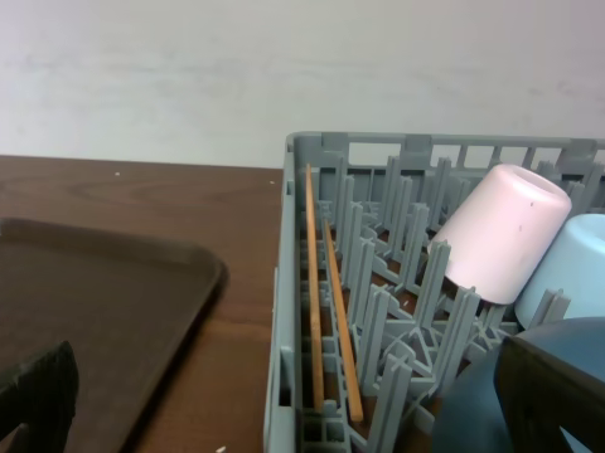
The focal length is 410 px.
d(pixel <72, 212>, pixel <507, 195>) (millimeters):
467
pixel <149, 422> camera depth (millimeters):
261
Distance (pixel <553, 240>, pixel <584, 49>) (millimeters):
375
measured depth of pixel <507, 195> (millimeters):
280
